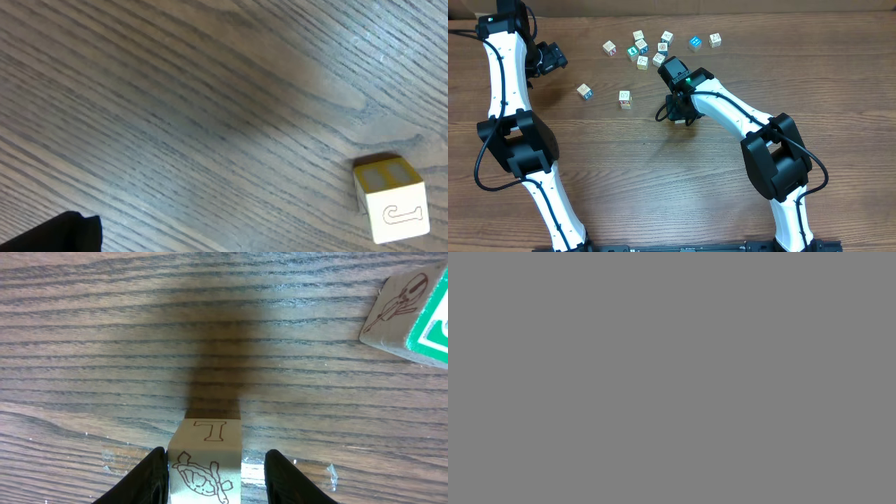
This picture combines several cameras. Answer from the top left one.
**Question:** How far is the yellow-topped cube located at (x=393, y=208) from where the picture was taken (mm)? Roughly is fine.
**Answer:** 176

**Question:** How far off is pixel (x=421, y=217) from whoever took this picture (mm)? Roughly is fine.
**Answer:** 176

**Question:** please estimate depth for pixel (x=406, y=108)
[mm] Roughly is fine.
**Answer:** 189

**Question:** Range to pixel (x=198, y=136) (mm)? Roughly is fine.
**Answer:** 207

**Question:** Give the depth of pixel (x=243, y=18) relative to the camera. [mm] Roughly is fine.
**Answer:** 183

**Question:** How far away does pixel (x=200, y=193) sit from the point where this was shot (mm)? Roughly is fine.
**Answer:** 218

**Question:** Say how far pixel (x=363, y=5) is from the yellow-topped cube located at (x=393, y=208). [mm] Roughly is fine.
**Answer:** 102

